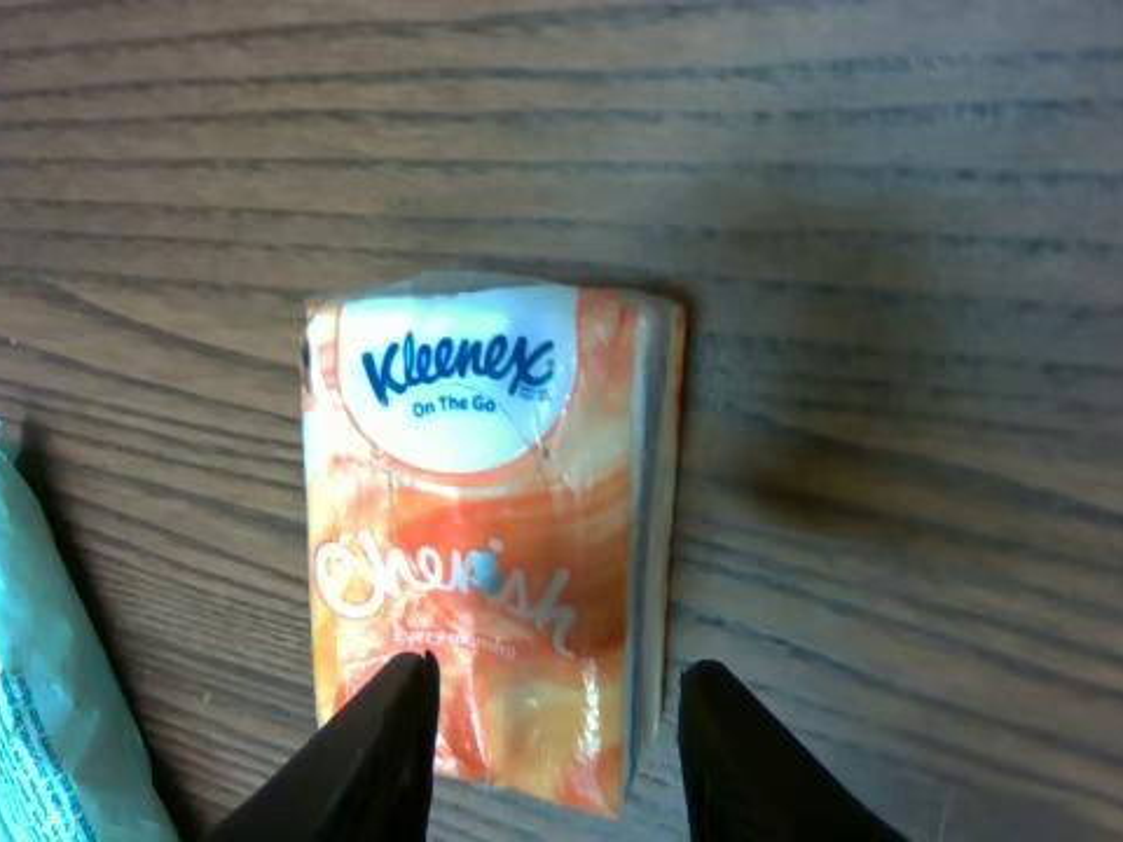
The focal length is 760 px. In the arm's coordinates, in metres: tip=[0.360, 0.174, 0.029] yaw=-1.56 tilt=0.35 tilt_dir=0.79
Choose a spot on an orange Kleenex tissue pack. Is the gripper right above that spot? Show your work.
Orange Kleenex tissue pack: pixel (490, 539)
Spot straight below the gripper: (582, 658)
Gap right in the picture ≈ -0.013 m
Gap up in the picture ≈ 0.016 m
Picture right, in the arm's axes = (cos(yaw), sin(yaw)) = (cos(-1.56), sin(-1.56)) = (0.011, -1.000)
Picture up, in the arm's axes = (-sin(yaw), cos(yaw)) = (1.000, 0.011)
Move = gap right × picture right + gap up × picture up = -0.013 × (0.011, -1.000) + 0.016 × (1.000, 0.011) = (0.016, 0.013) m
Goal = tip + move = (0.360, 0.174) + (0.016, 0.013) = (0.376, 0.187) m
Length of the move = √(0.016² + 0.013²) = 0.021 m
Lined up (within 0.02 m)? 0.021 ≥ 0.02, so no
